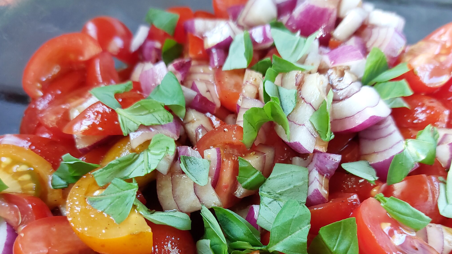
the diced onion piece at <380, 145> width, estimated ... 14 millimeters
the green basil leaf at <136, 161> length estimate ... 26 millimeters
